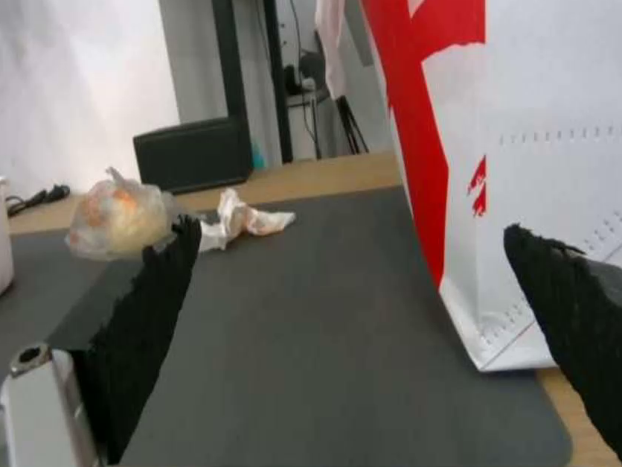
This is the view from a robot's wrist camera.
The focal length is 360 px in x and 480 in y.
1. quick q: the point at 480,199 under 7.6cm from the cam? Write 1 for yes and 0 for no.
0
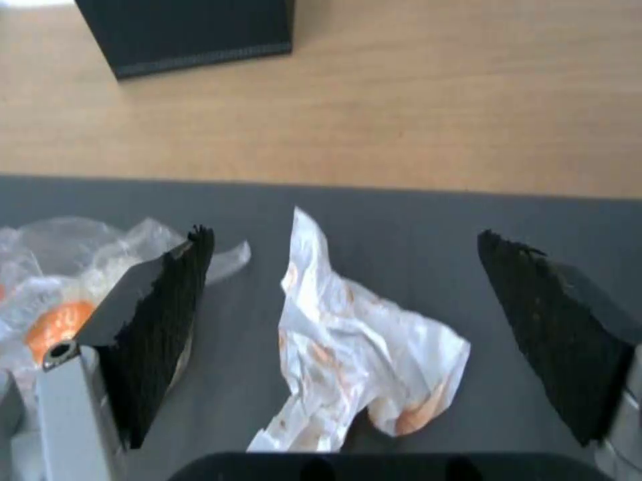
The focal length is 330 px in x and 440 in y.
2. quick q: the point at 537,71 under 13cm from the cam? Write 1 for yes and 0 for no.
0
